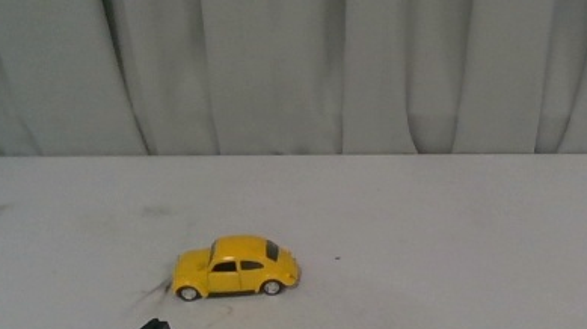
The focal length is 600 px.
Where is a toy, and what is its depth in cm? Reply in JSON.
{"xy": [239, 264], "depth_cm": 46.4}
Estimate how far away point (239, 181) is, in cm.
64.8
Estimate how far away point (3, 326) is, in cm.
46.8
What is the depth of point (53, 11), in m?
0.583
